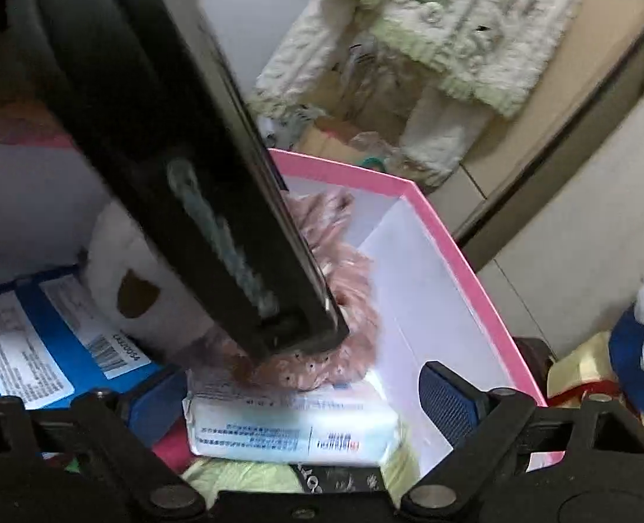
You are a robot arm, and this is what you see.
I need to know which is nearer the camera, pixel <54, 421> or pixel <331, 102>.
(A) pixel <54, 421>
(B) pixel <331, 102>
(A) pixel <54, 421>
How much farther from the viewer is pixel <384, 120> than pixel <284, 52>?
(A) 416 millimetres
(B) 767 millimetres
(C) 2615 millimetres
(D) 1416 millimetres
(A) 416 millimetres
At what distance from the camera does the blue pack @ <37, 334> appear?
(A) 91 millimetres
(B) 319 millimetres
(C) 171 millimetres
(D) 49 millimetres
(C) 171 millimetres
depth of the white plush toy @ <126, 275>
(A) 183 millimetres
(B) 320 millimetres
(A) 183 millimetres
Which of pixel <427, 90> and pixel <397, 42> is the camera farther from?
(A) pixel <427, 90>
(B) pixel <397, 42>
(A) pixel <427, 90>
What's the distance from my viewpoint to pixel <383, 122>?
(A) 1328 millimetres
(B) 940 millimetres
(A) 1328 millimetres
